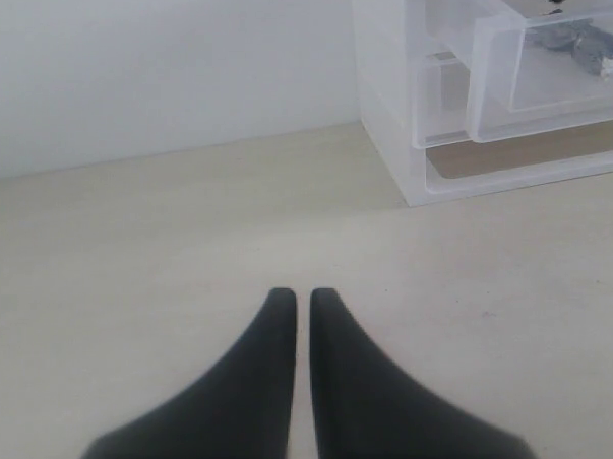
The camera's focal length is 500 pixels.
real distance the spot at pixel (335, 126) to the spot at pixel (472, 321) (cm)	37
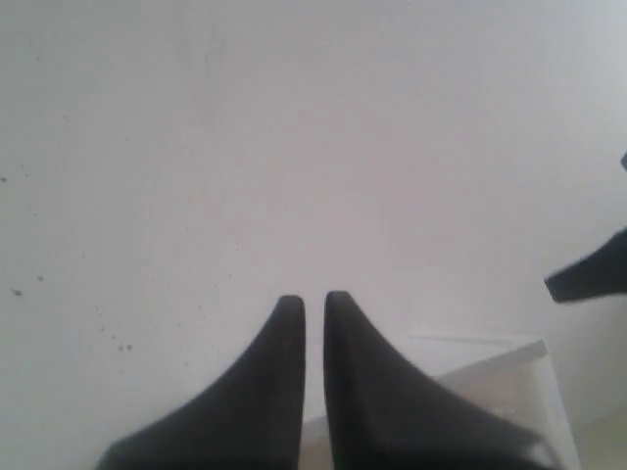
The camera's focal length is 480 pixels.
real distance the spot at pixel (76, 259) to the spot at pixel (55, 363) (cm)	12
